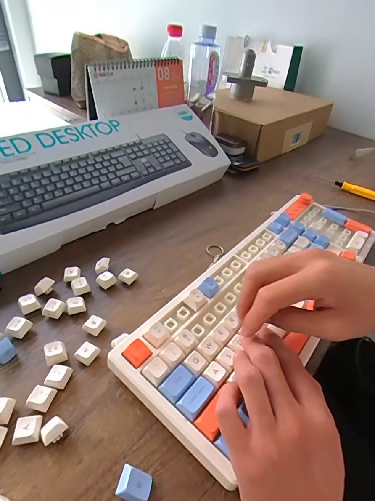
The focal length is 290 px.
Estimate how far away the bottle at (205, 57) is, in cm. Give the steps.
Edge pixels: (208, 24), (201, 96)
Actual size ≈ 14.5 cm
Size in the image = √((208 − 201)² + (96 − 24)²) = 72 px
Distance from the camera = focal length × actual size ÷ size in the image = 290 × 14.5 ÷ 72 = 58.4 cm
